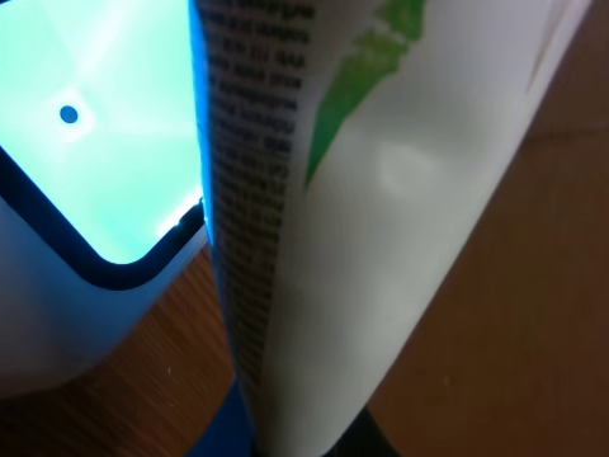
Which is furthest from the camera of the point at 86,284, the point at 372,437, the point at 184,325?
the point at 184,325

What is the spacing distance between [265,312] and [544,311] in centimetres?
26.1

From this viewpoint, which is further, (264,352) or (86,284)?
(86,284)

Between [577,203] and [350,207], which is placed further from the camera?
[577,203]

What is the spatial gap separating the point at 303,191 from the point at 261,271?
0.015 meters

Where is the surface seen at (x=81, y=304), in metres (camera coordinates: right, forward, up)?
(-0.056, 0.102, -0.019)

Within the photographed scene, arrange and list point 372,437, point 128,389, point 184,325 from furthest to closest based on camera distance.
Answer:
1. point 184,325
2. point 128,389
3. point 372,437

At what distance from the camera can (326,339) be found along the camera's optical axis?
0.068 m

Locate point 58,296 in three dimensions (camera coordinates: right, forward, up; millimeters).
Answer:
(-60, 99, -16)

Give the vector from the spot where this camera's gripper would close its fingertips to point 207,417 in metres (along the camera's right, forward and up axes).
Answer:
(-0.053, 0.135, -0.071)

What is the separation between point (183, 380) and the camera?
216 millimetres

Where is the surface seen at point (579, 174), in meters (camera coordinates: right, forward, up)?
(0.142, 0.213, 0.028)

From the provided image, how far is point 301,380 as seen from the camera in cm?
6.8

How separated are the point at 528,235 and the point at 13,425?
0.848 ft

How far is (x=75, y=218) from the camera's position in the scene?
95 mm

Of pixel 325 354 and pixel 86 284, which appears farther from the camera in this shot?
pixel 86 284

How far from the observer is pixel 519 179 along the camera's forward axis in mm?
222

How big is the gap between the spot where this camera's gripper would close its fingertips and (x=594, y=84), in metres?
0.191

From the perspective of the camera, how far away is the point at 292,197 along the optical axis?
0.061 meters

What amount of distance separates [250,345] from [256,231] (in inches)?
0.80

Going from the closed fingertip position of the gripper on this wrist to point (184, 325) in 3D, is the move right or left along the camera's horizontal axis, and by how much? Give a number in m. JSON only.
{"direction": "left", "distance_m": 0.063}

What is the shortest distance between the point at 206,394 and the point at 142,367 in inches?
1.99

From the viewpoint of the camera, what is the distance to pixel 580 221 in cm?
22.7

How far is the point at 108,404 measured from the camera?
0.174 meters

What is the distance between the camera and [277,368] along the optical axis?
0.068m

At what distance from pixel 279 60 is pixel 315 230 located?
0.025 m

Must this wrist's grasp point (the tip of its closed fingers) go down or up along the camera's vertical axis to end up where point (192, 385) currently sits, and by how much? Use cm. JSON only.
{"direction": "down", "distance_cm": 5.0}
